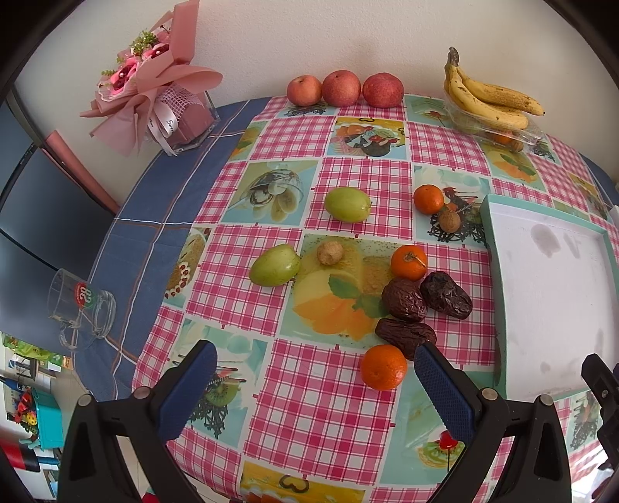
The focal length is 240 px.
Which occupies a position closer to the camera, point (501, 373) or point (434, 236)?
point (501, 373)

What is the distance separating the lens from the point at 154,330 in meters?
0.252

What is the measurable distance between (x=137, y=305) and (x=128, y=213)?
0.240m

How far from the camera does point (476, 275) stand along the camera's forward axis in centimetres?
21.1

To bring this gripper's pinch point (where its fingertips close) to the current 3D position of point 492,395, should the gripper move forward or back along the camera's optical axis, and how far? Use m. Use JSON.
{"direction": "back", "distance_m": 0.073}

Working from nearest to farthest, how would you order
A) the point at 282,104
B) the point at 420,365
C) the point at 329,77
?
the point at 420,365 → the point at 329,77 → the point at 282,104

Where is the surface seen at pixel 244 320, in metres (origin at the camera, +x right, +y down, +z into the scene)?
(-0.073, 0.051, 0.240)

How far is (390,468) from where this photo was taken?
149mm

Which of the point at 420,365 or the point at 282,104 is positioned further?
the point at 282,104

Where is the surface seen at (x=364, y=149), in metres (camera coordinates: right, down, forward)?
(0.073, -0.177, 0.305)

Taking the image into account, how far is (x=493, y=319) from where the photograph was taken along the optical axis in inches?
7.44

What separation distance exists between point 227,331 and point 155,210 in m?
0.290

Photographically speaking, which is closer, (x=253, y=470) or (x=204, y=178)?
(x=253, y=470)

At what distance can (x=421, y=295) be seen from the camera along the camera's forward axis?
0.195m

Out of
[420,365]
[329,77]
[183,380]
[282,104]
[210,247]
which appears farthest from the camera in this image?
[282,104]

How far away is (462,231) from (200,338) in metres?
0.324

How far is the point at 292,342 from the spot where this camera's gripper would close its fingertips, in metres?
0.099

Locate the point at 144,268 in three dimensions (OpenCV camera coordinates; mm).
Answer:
(-262, -6, 302)

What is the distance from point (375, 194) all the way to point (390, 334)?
6.72 inches

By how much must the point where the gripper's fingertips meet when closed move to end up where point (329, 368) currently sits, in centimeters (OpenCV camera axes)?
(1.4, 5.3, 7.5)

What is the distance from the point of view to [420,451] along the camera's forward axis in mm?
151

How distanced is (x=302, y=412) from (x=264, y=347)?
74mm

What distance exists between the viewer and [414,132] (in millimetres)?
307

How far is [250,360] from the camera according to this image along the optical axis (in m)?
0.220

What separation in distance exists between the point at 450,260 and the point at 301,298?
163 mm

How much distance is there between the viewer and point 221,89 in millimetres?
439

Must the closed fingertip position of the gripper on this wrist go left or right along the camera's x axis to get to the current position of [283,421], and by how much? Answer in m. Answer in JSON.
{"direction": "left", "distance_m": 0.027}
